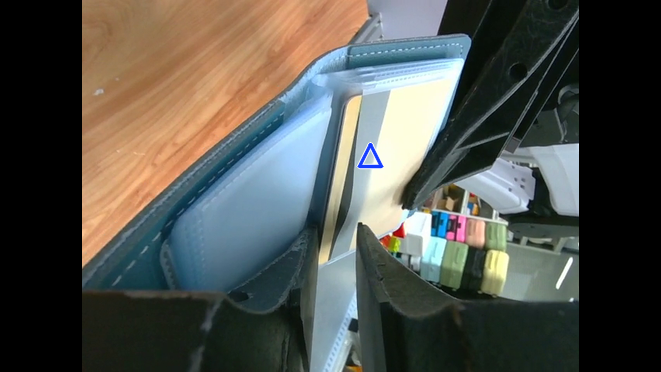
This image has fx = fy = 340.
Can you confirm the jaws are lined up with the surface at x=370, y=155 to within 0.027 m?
nope

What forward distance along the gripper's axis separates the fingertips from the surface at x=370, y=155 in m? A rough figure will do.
0.01

